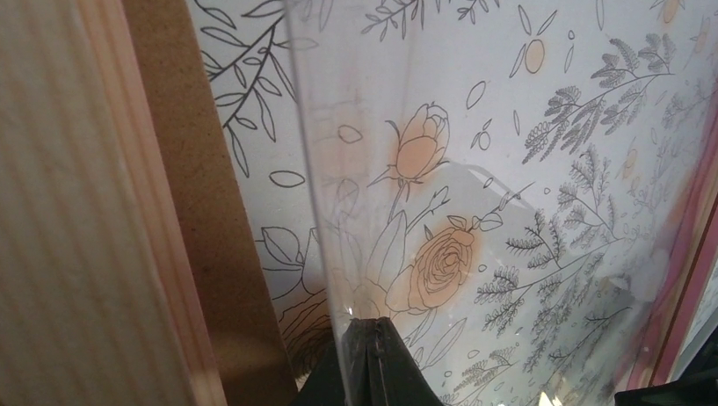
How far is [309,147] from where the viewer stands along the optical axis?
7.5cm

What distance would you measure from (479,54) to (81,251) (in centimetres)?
9.0

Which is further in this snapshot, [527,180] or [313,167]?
[527,180]

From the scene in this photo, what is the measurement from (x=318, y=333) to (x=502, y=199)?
0.069 m

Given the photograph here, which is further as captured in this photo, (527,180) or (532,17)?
(527,180)

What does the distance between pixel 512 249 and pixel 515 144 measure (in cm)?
3.9

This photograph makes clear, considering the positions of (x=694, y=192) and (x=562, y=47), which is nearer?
(x=562, y=47)

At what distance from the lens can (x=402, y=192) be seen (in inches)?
3.65

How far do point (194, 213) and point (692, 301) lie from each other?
356mm

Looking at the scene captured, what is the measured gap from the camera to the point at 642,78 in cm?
15.1

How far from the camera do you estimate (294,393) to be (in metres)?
0.088

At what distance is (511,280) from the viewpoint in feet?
0.455

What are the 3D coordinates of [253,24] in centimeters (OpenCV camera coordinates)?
(-1.7, -2.9, 6.1)

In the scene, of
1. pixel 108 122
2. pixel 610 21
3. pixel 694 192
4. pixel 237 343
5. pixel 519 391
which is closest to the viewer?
pixel 108 122

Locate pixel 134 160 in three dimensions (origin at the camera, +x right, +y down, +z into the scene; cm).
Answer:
(-3.1, -0.6, 5.3)

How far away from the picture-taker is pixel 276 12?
0.062 m

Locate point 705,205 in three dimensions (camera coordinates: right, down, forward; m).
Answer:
(0.234, 0.001, 0.255)

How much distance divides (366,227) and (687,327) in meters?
0.327

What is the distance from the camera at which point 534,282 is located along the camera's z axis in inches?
5.93

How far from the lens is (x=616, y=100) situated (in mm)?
144

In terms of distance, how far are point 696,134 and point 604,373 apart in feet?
0.536

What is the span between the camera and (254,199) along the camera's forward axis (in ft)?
0.231

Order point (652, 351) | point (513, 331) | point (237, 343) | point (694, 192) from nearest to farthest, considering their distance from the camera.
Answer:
1. point (237, 343)
2. point (513, 331)
3. point (694, 192)
4. point (652, 351)
